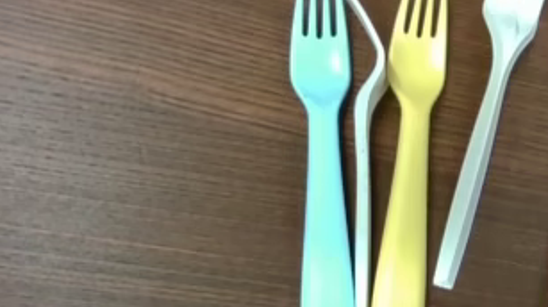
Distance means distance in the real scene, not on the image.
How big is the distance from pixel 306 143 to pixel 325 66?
33 millimetres

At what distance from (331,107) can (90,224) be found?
10.5 cm

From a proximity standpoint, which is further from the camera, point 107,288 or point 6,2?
point 6,2

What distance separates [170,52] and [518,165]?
155 mm

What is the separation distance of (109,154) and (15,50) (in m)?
0.056

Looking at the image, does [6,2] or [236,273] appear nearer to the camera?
[236,273]

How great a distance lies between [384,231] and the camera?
0.236 meters

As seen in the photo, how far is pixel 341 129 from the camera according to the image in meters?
0.245

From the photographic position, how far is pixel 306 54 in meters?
0.246

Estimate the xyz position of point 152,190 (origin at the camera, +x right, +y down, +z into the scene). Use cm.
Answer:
(-4.7, 1.5, 24.0)

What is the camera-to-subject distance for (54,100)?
248mm

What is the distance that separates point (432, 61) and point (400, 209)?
66mm

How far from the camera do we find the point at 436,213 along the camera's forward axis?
238mm

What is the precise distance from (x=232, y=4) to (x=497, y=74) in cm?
11.7

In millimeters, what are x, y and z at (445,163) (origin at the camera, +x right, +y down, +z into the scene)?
(74, 4, 242)

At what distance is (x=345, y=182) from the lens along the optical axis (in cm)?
24.0

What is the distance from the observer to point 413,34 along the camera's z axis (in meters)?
0.250

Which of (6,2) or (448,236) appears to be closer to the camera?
(448,236)

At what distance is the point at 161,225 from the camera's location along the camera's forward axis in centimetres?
23.7

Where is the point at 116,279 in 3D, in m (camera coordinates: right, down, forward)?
(-0.060, 0.049, 0.233)

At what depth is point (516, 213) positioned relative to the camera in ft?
0.779
